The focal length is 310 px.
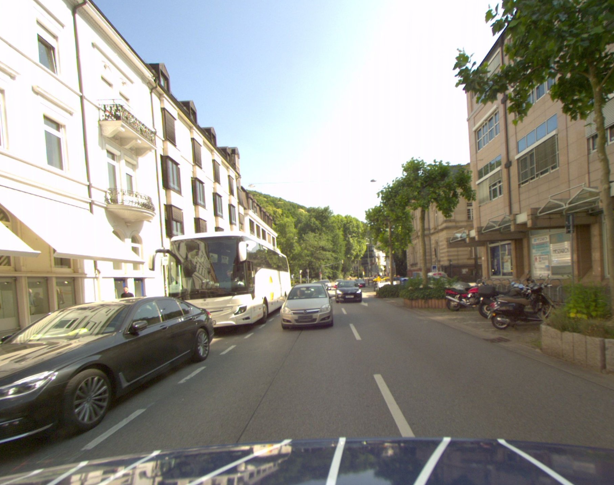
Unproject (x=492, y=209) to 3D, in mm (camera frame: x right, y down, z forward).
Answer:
(14292, -2555, 22585)

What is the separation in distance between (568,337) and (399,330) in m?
5.03

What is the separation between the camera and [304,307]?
32.0 ft

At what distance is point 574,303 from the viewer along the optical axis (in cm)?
495

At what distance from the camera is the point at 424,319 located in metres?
11.1

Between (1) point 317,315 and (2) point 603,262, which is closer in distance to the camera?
(1) point 317,315

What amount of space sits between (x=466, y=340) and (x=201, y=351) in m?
6.37

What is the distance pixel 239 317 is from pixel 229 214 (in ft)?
88.9

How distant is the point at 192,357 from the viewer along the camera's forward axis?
20.6 feet

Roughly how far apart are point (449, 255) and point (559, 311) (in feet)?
107

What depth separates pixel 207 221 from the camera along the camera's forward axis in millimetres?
28225

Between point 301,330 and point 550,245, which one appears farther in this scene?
point 550,245

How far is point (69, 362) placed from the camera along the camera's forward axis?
12.4 ft

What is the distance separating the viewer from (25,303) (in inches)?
465

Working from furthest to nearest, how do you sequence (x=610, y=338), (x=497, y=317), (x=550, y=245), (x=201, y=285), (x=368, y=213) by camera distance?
(x=368, y=213), (x=550, y=245), (x=201, y=285), (x=497, y=317), (x=610, y=338)

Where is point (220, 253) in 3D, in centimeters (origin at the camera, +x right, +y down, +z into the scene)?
(-332, 50, 1282)

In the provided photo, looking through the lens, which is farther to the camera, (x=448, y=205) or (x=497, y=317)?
(x=448, y=205)

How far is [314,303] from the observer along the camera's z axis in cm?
1018

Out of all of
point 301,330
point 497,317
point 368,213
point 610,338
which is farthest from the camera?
point 368,213

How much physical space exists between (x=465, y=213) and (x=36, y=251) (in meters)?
37.5

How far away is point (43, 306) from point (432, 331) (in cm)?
1436

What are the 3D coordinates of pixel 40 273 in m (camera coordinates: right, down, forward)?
(-9.65, 1.28, 12.61)

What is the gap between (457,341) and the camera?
23.5ft
